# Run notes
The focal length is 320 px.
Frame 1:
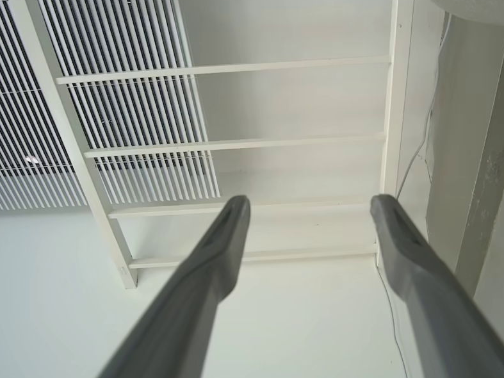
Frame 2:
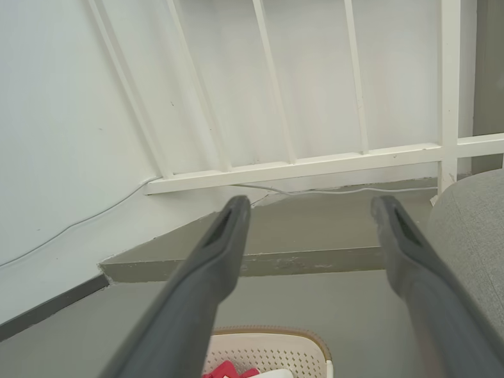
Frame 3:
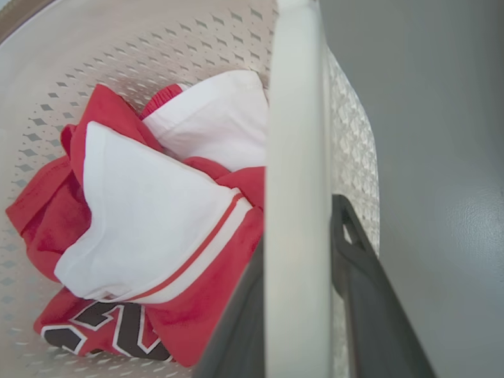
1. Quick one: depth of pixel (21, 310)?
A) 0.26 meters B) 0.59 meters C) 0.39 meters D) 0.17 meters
A)
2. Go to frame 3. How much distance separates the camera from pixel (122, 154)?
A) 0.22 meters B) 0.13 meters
A)
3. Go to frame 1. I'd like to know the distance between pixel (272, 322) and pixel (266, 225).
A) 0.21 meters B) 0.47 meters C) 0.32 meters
C)
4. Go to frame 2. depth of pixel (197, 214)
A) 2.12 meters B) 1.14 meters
B)
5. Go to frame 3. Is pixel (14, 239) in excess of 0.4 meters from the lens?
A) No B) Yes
A)
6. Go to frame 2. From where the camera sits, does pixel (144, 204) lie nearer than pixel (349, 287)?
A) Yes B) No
B)
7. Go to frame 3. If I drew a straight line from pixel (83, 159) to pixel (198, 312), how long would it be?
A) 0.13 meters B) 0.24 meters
A)
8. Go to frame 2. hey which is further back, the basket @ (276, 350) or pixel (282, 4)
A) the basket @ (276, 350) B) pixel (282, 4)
B)
